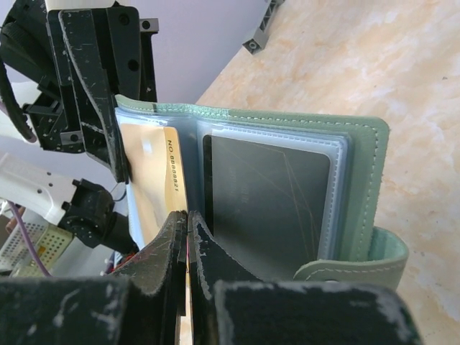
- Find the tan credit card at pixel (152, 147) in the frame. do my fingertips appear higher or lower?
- In the frame, the fingertips appear lower than the tan credit card at pixel (152, 147).
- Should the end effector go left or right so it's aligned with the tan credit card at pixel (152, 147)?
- For the tan credit card at pixel (152, 147), it's left.
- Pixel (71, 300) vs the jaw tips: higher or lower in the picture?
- In the picture, pixel (71, 300) appears lower than the jaw tips.
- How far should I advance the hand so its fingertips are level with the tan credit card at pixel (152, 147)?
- About 0.028 m, forward only.
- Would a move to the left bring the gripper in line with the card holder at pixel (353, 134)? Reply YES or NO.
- NO.
